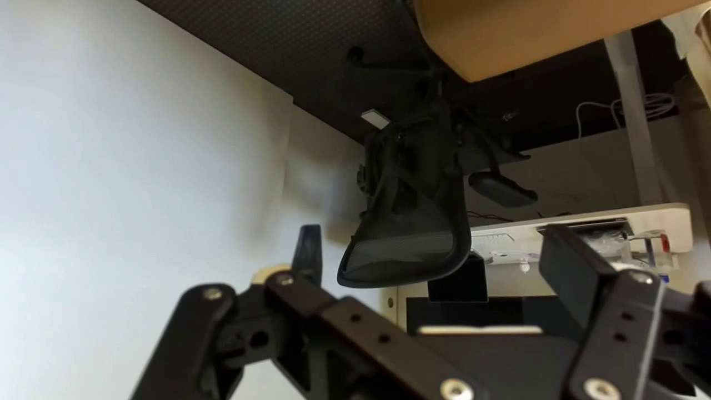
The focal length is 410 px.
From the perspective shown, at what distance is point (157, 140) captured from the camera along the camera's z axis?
4.559ft

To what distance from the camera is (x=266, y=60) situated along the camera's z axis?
1.652m

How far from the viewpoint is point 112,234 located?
1.230 meters

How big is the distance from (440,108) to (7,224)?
127.6 centimetres

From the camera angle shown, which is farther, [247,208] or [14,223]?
[247,208]

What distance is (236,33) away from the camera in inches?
59.26

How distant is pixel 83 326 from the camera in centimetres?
113.2

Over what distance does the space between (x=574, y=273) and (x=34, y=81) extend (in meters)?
1.495

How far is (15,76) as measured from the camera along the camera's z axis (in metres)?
1.147

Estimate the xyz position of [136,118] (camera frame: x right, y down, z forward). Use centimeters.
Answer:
(-73.8, -27.6, 135.6)

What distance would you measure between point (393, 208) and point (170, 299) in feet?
2.543

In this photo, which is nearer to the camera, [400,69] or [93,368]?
[93,368]

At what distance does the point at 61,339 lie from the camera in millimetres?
1093

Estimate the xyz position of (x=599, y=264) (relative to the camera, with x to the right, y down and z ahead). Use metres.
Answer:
(0.075, 0.020, 0.127)

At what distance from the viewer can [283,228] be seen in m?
1.725

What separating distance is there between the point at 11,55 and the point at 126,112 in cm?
31.2
